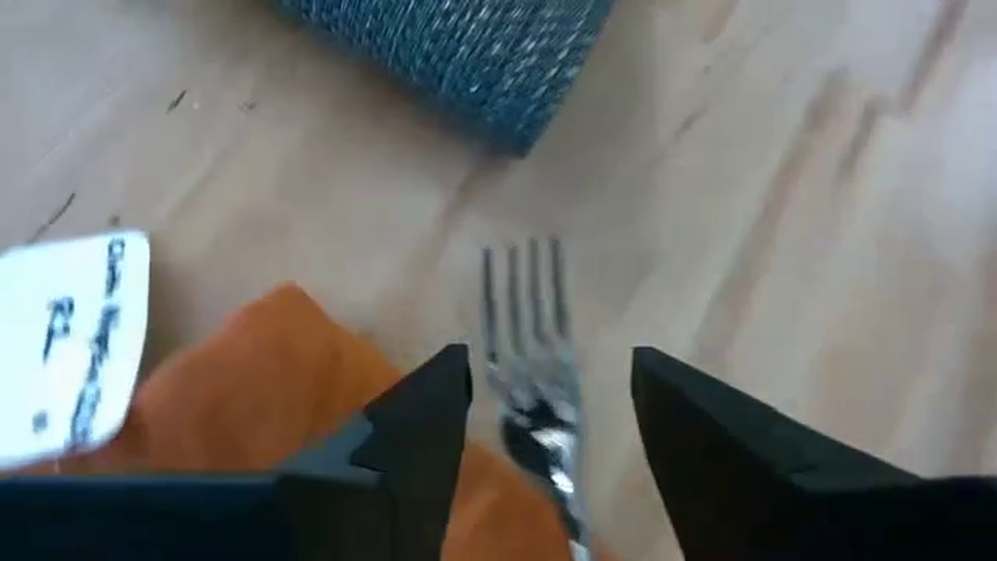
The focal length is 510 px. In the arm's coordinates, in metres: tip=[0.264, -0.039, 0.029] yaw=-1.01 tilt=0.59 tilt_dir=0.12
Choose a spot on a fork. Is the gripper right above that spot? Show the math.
Fork: at (527, 351)
Where the gripper would land: (503, 374)
Offset right in the image ≈ 0.007 m
Offset up in the image ≈ 0.007 m
Image right, in the arm's axes = (cos(yaw), sin(yaw)) = (cos(-1.01), sin(-1.01)) = (0.532, -0.847)
Image up, in the arm's axes = (-sin(yaw), cos(yaw)) = (0.847, 0.532)
Move = offset right × image right + offset up × image up = 0.007 × (0.532, -0.847) + 0.007 × (0.847, 0.532) = (0.010, -0.002) m
Goal = tip + move = (0.264, -0.039) + (0.010, -0.002) = (0.274, -0.041) m
Length of the move = √(0.010² + (-0.002)²) = 0.010 m
Lined up (within 0.02 m)? 0.010 < 0.02, so yes
